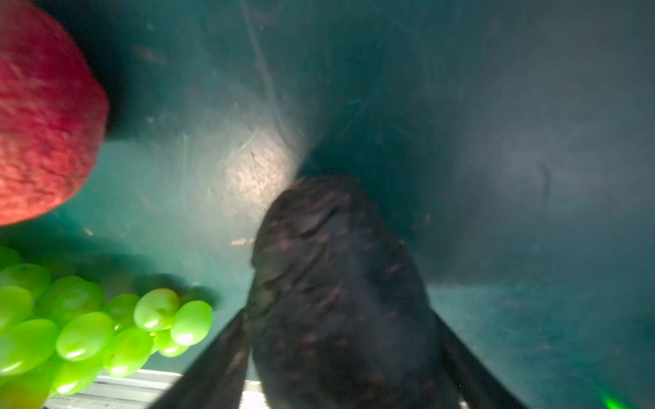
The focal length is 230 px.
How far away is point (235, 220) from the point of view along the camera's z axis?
10.0 centimetres

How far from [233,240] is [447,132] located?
0.313ft

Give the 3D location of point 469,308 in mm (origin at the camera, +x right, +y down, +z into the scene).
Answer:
(70, 49, 111)

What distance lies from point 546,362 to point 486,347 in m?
0.035

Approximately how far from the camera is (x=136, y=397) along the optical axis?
18.2cm

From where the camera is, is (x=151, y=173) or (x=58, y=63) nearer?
(x=58, y=63)

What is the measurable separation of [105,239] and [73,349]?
4.4 centimetres

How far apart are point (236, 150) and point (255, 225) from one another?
0.104 ft

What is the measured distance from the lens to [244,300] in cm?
12.6

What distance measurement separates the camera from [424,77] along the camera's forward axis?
6.8cm

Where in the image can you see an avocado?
(329,248)

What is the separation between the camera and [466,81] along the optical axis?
0.219 ft

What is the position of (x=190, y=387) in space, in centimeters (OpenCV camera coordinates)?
(-3.6, 4.6, 6.1)

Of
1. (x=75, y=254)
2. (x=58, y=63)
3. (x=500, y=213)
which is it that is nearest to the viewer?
(x=58, y=63)

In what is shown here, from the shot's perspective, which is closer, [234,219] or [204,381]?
[204,381]

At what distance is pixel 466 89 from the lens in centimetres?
6.8

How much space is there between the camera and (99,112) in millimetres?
70

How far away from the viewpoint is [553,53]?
0.062 m
